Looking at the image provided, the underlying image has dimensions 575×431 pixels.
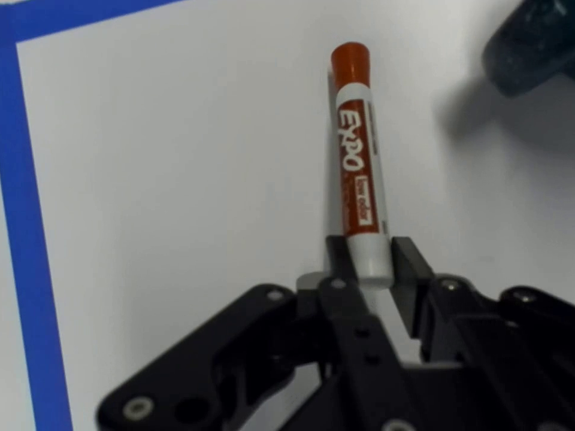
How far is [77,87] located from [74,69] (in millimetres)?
11

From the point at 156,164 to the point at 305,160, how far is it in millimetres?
84

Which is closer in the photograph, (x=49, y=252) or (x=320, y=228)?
(x=320, y=228)

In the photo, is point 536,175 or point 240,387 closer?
point 240,387

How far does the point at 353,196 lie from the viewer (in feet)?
0.59

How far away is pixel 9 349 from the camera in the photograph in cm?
26.0

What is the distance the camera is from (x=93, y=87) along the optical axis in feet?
0.83

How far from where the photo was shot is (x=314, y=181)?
0.747ft

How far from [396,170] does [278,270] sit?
0.08 metres

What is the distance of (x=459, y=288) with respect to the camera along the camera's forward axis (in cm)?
12.5

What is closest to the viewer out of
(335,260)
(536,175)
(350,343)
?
(350,343)

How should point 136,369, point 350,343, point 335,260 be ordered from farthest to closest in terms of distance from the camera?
point 136,369
point 335,260
point 350,343

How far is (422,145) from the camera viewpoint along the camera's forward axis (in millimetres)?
218

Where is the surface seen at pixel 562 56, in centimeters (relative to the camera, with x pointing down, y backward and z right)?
(-5.3, -14.6, 9.1)

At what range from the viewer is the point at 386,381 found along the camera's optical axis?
0.08 metres

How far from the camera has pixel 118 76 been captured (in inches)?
9.80

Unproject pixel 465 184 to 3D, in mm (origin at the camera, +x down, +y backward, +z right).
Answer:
(-15, -214, 86)

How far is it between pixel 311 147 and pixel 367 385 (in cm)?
16.3

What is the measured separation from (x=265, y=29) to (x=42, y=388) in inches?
9.48

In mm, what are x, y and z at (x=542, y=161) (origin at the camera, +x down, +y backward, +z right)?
(-25, -208, 120)

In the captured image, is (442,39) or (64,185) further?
(64,185)

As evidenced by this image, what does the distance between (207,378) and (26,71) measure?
0.25m

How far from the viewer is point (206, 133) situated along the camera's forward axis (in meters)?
0.24
